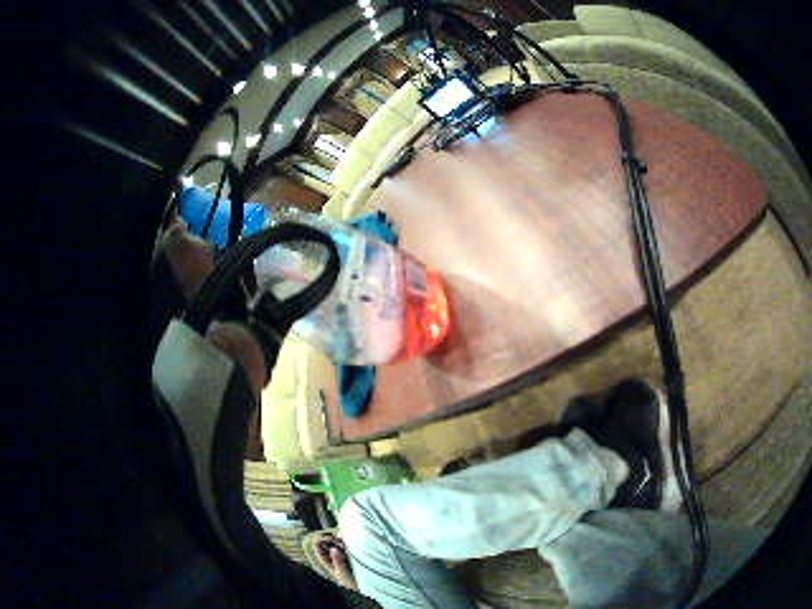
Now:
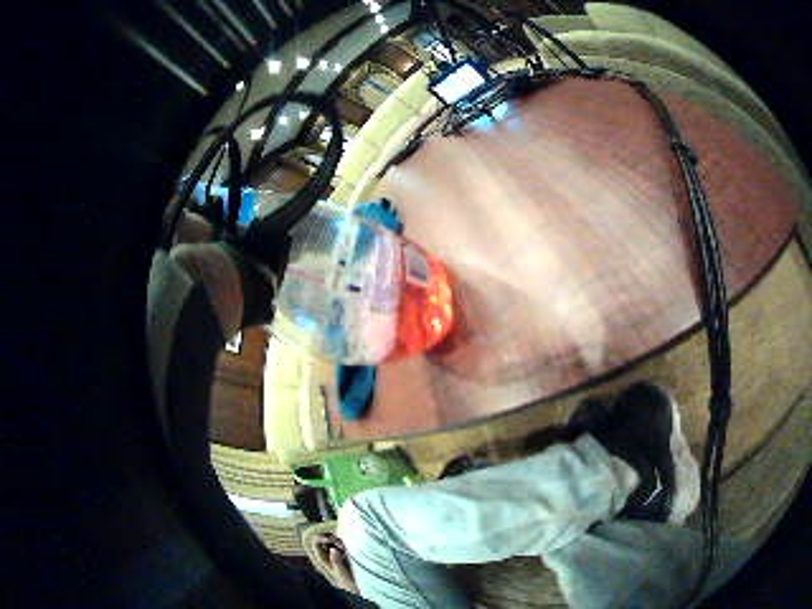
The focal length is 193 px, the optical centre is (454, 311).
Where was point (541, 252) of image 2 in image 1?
[521, 262]
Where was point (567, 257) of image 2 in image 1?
[542, 265]
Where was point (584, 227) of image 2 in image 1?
[558, 237]
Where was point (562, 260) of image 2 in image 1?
[538, 268]
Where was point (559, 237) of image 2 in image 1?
[536, 247]
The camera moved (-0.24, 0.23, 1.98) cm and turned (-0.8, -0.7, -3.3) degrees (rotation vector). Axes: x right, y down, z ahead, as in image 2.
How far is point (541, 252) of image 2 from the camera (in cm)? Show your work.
In image 1: (521, 262)
Lens distortion: too large to triangulate
Estimated depth: about 10.8 cm
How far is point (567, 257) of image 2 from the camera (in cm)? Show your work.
In image 1: (542, 265)
Lens distortion: too large to triangulate
Estimated depth: about 9.6 cm
